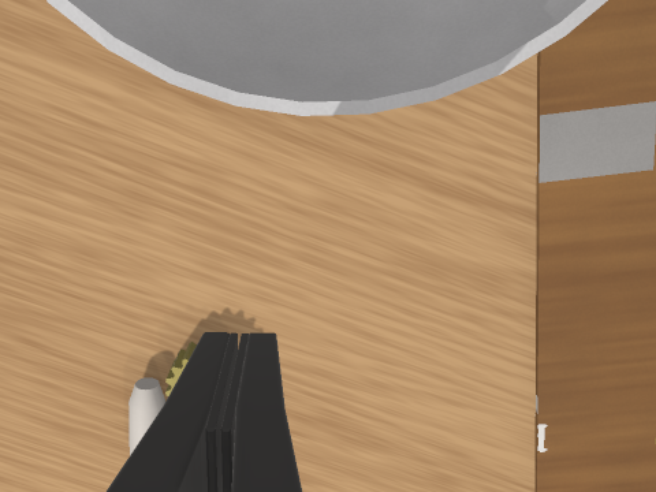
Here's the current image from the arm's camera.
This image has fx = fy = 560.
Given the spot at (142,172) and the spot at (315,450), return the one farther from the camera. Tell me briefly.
The spot at (315,450) is further away.
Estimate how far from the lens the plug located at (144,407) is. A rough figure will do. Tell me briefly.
About 0.19 m from the camera.
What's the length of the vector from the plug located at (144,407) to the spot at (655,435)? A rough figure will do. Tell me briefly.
0.18 m or so.
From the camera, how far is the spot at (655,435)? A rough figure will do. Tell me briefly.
Maybe 0.21 m.
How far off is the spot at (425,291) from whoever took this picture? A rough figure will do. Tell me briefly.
Maybe 0.19 m.
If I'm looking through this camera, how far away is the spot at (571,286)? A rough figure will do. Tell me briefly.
I'd say 0.19 m.
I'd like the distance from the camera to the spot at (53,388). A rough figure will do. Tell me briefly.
I'd say 0.19 m.
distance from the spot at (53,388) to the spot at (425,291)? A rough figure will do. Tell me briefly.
0.14 m
